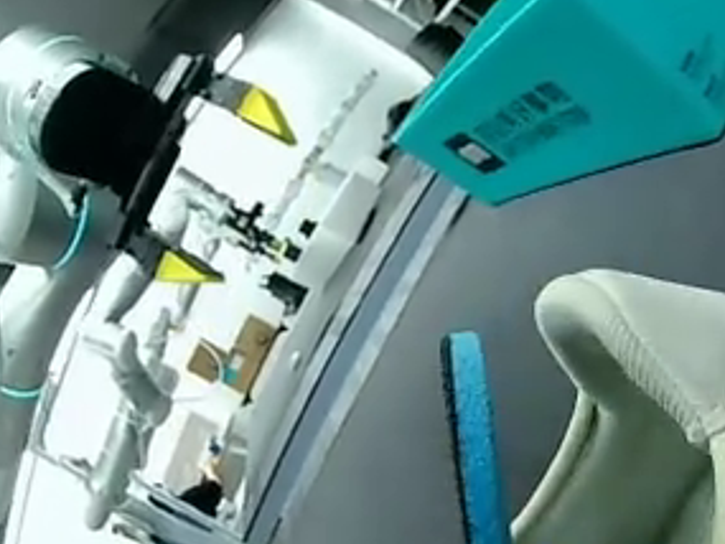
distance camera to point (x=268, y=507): 109.7 centimetres
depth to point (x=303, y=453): 112.0 centimetres
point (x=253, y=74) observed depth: 463.3 centimetres
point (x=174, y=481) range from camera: 436.9 centimetres
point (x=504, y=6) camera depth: 62.5 centimetres
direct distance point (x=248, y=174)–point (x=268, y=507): 386.3 centimetres
